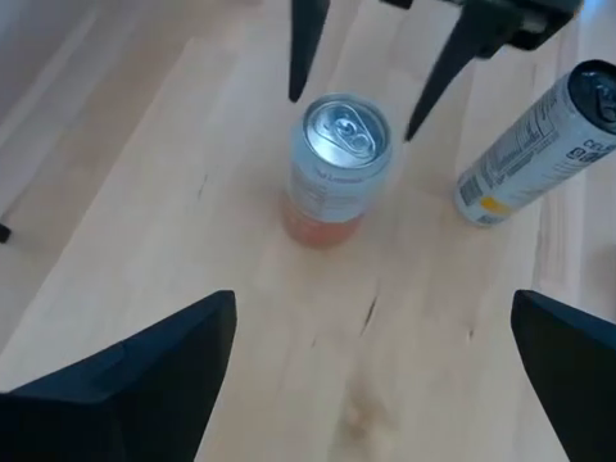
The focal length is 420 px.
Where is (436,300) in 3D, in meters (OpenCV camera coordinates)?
(0.110, 0.059, 0.346)

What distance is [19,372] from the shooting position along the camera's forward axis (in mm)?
288

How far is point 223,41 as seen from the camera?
406 millimetres

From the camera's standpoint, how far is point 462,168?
395mm

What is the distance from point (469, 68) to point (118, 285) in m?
0.402

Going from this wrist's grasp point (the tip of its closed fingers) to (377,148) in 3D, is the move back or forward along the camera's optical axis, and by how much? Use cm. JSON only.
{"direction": "forward", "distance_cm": 14.1}

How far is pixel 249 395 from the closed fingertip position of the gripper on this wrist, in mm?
225

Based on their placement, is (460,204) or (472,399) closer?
(472,399)

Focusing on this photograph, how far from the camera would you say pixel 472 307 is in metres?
0.348

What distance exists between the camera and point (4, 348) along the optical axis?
292 mm

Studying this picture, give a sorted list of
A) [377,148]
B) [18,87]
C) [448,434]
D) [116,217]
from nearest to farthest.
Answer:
[377,148]
[448,434]
[116,217]
[18,87]

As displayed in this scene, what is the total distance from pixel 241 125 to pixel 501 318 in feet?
0.934

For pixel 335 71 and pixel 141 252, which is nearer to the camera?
pixel 141 252

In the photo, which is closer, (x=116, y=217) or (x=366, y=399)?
(x=366, y=399)

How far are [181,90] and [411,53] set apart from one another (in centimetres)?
23.8

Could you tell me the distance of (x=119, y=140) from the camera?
1.168ft

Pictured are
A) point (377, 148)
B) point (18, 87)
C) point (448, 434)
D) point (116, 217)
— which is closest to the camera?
point (377, 148)

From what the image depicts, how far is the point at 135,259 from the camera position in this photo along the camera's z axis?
1.064 feet

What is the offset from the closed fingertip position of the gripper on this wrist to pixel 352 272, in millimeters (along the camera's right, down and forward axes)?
(21, 15, 236)

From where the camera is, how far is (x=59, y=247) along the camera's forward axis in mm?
320

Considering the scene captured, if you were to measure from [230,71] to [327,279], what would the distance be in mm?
217

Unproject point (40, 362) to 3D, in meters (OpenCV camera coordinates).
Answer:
(-0.183, 0.090, 0.292)

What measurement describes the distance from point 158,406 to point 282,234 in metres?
0.277

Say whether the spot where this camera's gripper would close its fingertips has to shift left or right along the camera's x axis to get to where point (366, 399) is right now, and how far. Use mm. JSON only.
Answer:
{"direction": "right", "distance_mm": 28}

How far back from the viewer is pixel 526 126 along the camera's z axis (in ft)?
0.911

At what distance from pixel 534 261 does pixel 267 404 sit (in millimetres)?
268

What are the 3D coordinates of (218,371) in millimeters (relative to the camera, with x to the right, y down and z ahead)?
(-20, 32, 96)
